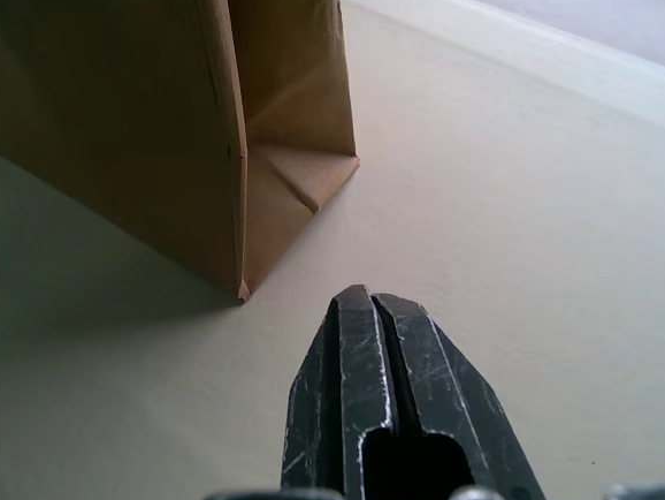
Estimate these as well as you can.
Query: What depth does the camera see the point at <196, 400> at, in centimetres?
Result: 16.1
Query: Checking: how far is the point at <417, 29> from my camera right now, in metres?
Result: 0.286
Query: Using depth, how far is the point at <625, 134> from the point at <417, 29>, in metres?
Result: 0.137
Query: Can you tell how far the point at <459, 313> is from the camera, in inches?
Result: 7.0
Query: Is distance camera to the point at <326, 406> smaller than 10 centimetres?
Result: yep
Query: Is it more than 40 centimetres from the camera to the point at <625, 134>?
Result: nope
